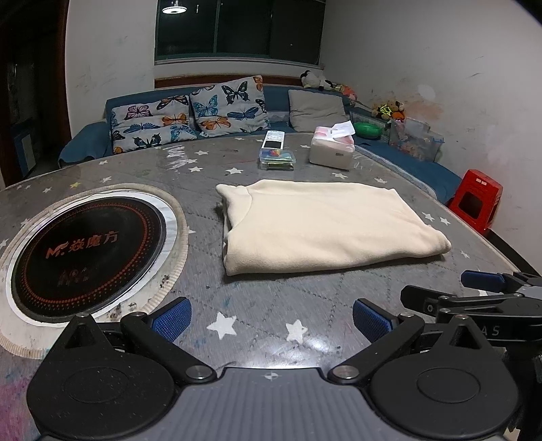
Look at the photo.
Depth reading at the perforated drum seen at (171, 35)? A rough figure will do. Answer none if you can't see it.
none
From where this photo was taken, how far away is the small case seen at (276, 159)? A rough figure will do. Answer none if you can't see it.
44 centimetres
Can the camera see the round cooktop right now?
Yes
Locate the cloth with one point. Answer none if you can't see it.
(321, 224)
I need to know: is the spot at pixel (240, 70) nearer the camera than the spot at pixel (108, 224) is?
No
